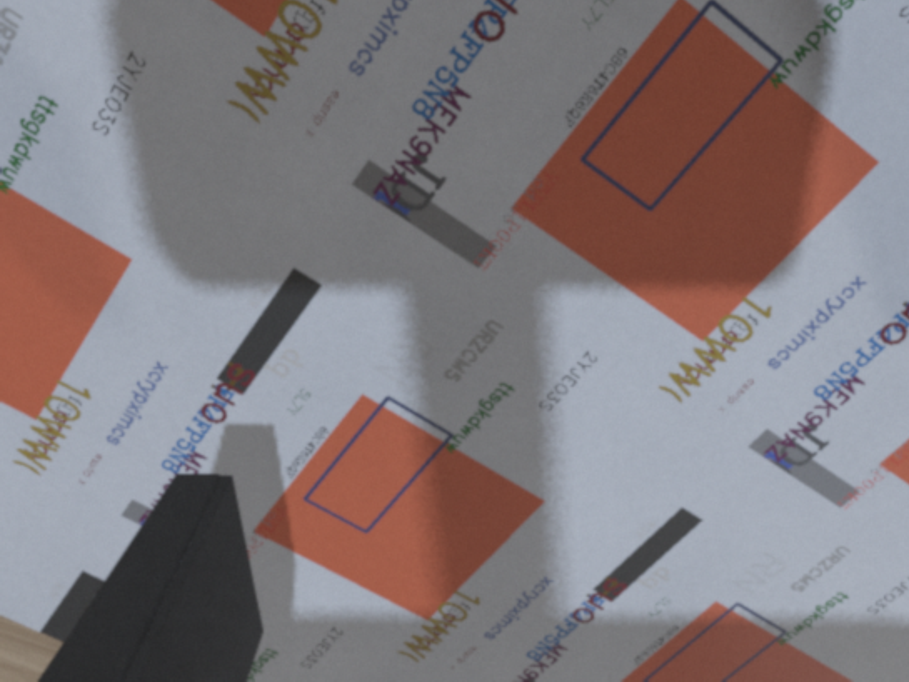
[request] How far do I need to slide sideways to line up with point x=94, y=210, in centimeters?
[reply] left: 5.3cm
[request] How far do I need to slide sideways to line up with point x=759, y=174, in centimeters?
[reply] right: 1.0cm
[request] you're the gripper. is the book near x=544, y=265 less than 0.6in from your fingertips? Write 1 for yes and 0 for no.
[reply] 0
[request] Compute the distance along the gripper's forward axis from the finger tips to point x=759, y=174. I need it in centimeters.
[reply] 1.5cm
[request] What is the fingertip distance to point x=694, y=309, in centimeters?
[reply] 2.5cm
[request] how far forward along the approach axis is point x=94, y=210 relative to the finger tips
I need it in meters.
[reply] 0.015m
